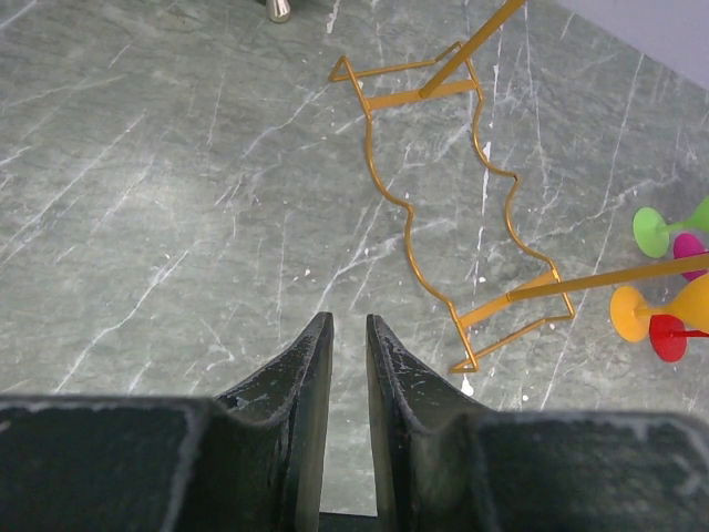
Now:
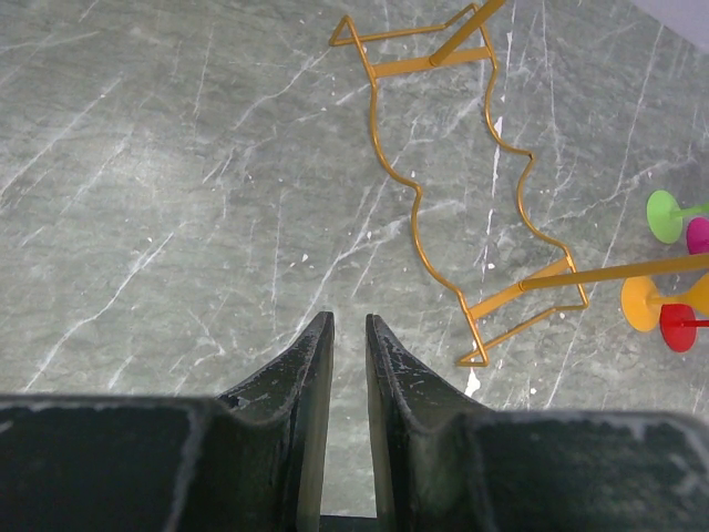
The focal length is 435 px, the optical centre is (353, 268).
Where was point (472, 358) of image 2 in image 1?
[465, 365]
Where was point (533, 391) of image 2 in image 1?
[525, 398]
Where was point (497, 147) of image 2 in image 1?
[486, 170]
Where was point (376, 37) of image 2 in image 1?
[371, 72]
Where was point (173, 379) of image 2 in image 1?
[187, 383]
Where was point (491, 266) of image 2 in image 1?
[482, 280]
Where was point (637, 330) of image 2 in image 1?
[627, 341]
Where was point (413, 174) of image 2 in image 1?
[407, 195]
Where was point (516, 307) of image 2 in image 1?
[507, 318]
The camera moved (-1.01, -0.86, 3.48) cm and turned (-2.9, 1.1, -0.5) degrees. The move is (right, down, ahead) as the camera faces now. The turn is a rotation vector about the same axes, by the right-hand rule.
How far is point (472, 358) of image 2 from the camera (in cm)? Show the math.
In image 1: (465, 365)
Lens distortion: small
With the camera's turn undone = (465, 365) rotated by (2.9, -1.1, 0.5) degrees = (454, 343)
Parallax in x = 454 − 472 = -18 px
Pixels from centre = 454 − 353 = 101 px
Depth = (focal length × move right − pixels from centre × move ahead) ÷ parallax = (435 × (-1.01) − 101 × 3.48) ÷ (-18) = (-439.35 − 351.48) ÷ (-18) = -790.83 ÷ (-18) = 43.9 cm
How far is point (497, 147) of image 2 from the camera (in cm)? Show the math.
In image 1: (486, 170)
Lens distortion: small
With the camera's turn undone = (486, 170) rotated by (2.9, -1.1, 0.5) degrees = (479, 148)
Parallax in x = 479 − 497 = -18 px
Pixels from centre = 479 − 353 = 126 px
Depth = (focal length × move right − pixels from centre × move ahead) ÷ parallax = (435 × (-1.01) − 126 × 3.48) ÷ (-18) = (-439.35 − 438.48) ÷ (-18) = -877.83 ÷ (-18) = 48.8 cm
